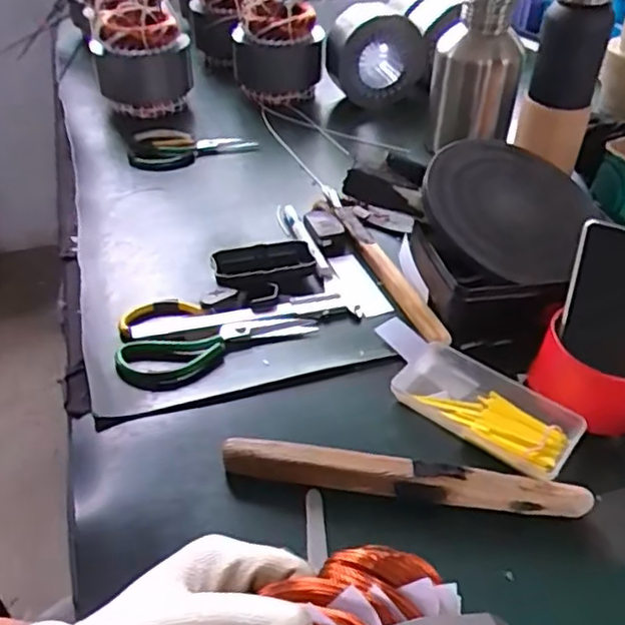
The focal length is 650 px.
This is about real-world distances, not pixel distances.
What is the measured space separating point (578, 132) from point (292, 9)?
1.699ft

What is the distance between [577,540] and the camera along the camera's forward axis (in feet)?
1.614

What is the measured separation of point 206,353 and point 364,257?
23.2 centimetres

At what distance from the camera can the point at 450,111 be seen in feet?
3.160

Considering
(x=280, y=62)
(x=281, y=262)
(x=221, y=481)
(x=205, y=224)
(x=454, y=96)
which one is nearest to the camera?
(x=221, y=481)

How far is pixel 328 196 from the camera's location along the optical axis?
86.5 centimetres

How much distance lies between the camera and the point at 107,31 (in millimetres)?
985

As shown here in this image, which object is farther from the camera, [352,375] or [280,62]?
[280,62]

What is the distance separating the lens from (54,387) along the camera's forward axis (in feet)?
5.245

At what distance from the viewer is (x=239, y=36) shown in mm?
1082

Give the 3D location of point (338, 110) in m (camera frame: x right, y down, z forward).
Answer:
(0.044, -0.347, 1.111)

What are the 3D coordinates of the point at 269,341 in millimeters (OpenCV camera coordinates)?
(-42, 28, 645)

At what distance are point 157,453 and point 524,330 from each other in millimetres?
374

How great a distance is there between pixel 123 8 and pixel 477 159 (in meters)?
0.665

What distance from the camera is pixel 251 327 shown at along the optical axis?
2.139 ft

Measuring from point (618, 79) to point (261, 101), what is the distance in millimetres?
608

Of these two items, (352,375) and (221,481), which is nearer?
(221,481)

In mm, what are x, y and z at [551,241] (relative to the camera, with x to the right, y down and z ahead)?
(238, -70, 643)

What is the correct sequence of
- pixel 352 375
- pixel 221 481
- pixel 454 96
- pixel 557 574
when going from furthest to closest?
1. pixel 454 96
2. pixel 352 375
3. pixel 221 481
4. pixel 557 574

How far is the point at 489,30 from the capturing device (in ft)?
2.928

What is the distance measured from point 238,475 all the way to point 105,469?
4.30 inches

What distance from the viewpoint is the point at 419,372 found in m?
0.614

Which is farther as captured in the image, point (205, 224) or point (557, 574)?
point (205, 224)
